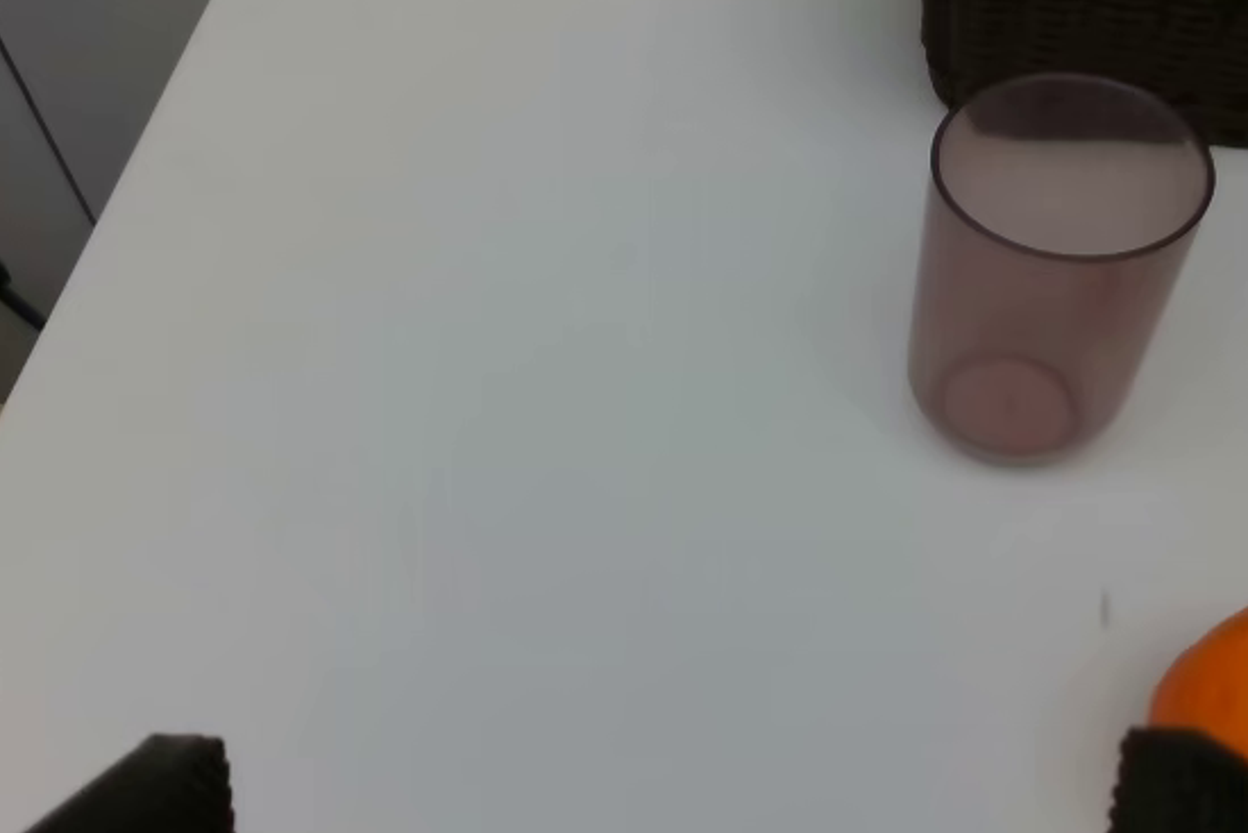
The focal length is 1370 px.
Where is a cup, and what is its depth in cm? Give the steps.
Location: (1072, 187)
Edge pixels: (955, 441), (1110, 80)
Apparent size = sqrt((1110 - 955)**2 + (441 - 80)**2) = 393 px
True size ~ 10.2 cm
Distance from the camera = focal length * true size / apparent size = 1370 * 10.2 / 393 = 35.6 cm
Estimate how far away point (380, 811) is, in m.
0.343
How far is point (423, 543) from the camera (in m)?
0.386
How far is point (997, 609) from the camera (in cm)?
36.7
